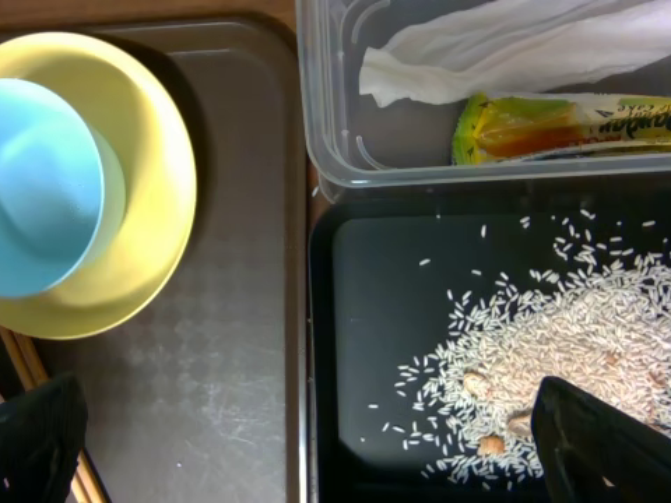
### Give an estimate of the distance between pixel [179, 194] and pixel [636, 225]. I need it in cm. Leave out the unit.
26.4

### Which is nearer in depth, pixel [541, 56] or pixel [569, 426]?
pixel [569, 426]

### What's the camera's distance to pixel [633, 282]? I need it in cm. Leave out the unit.
26.6

### Estimate the camera's range to pixel [482, 39]. I need it in cm. Leave out the unit.
25.0

